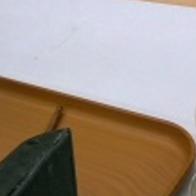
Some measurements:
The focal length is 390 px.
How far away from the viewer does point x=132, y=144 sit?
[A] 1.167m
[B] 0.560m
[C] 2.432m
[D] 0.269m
[D] 0.269m
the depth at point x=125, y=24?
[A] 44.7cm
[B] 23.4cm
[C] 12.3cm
[A] 44.7cm
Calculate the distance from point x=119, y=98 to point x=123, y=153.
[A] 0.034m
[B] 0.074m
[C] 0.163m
[B] 0.074m
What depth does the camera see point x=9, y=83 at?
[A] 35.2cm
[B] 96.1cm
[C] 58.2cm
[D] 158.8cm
[A] 35.2cm
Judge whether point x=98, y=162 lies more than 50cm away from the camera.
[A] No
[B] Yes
[A] No
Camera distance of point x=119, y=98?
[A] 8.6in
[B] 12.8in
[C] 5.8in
[B] 12.8in
